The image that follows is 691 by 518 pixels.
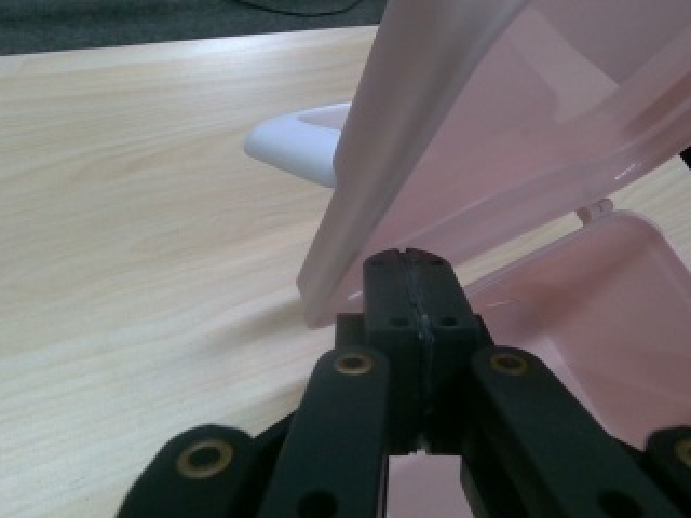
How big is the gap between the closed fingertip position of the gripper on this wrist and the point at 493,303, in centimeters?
26.4

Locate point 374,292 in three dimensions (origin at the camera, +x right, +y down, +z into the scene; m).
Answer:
(0.006, 0.007, 0.095)

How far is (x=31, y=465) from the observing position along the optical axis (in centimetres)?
24.8

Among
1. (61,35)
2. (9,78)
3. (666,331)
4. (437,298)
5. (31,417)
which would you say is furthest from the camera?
(61,35)

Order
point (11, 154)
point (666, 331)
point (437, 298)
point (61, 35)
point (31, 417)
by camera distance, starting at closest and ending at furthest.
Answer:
point (437, 298)
point (31, 417)
point (666, 331)
point (11, 154)
point (61, 35)

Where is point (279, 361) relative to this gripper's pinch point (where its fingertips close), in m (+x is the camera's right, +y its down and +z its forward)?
(-0.054, 0.058, 0.189)

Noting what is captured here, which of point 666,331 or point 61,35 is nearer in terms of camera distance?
point 666,331

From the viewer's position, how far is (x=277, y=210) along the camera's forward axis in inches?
13.62

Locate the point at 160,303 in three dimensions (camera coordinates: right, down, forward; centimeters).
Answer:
(-11.6, 2.8, 29.8)

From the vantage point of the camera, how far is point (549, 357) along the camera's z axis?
34.7cm

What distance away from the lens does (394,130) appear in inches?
3.12

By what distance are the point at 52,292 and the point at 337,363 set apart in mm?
273

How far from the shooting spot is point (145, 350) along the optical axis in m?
0.28

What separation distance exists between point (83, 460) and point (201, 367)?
7.6 centimetres

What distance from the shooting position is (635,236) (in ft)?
0.88

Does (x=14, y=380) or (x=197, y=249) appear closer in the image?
(x=14, y=380)

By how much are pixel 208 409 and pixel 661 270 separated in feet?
0.92

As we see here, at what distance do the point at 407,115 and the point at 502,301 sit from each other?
30.9 cm

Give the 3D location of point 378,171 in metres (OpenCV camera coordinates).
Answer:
(0.006, -0.016, 0.087)

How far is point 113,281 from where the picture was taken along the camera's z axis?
0.973 feet

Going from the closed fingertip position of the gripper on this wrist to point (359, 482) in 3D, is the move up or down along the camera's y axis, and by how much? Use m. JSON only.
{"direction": "down", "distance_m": 0.017}

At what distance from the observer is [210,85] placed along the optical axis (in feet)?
1.23

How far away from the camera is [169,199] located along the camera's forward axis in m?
0.33

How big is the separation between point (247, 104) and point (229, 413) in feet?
0.78

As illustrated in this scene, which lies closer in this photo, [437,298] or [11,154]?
[437,298]

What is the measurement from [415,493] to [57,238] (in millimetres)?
274

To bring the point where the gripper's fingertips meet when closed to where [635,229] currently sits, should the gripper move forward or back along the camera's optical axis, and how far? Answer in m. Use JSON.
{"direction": "forward", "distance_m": 0.151}
